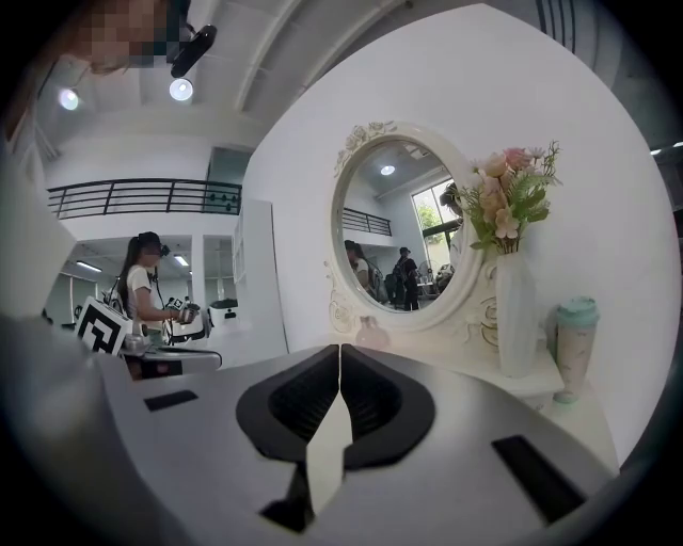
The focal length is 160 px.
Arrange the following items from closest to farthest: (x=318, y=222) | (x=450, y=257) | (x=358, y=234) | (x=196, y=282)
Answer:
(x=450, y=257) → (x=358, y=234) → (x=318, y=222) → (x=196, y=282)

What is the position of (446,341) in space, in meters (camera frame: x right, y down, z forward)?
(0.258, 0.180, 0.342)

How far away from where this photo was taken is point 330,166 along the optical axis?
66.7cm

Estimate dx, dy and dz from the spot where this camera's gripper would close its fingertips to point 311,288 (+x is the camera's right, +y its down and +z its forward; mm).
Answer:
(-158, 46, 718)

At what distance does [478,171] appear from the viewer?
0.183m

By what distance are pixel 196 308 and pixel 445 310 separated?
2755 mm

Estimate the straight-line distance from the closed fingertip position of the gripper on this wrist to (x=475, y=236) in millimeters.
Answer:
352

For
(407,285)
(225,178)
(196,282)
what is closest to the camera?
(407,285)

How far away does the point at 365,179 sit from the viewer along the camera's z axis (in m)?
0.544

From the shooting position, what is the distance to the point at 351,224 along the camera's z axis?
609 millimetres

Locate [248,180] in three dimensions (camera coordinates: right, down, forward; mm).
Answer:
(-1684, -1581, 2426)

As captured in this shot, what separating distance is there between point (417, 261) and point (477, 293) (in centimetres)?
17.7

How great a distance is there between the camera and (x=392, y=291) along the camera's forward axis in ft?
1.606

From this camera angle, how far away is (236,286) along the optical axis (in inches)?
70.97

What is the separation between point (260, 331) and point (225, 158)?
4.402 meters

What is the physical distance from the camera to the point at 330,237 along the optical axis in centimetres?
63.3

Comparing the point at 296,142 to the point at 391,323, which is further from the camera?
the point at 296,142

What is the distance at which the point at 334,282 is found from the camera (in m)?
0.652

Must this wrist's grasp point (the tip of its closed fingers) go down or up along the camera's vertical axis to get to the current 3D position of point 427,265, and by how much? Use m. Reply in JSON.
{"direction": "up", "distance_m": 0.065}

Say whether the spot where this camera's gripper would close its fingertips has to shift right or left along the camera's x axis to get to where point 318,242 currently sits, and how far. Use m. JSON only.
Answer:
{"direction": "left", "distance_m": 0.108}

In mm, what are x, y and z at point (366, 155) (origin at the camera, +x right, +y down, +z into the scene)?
(86, -416, 513)

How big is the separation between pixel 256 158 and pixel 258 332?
8.030ft

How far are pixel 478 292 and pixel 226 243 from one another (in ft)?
12.093

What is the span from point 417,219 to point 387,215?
0.104 m

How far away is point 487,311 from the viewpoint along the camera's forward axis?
0.268 metres

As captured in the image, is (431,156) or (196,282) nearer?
(431,156)

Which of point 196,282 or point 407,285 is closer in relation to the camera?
point 407,285
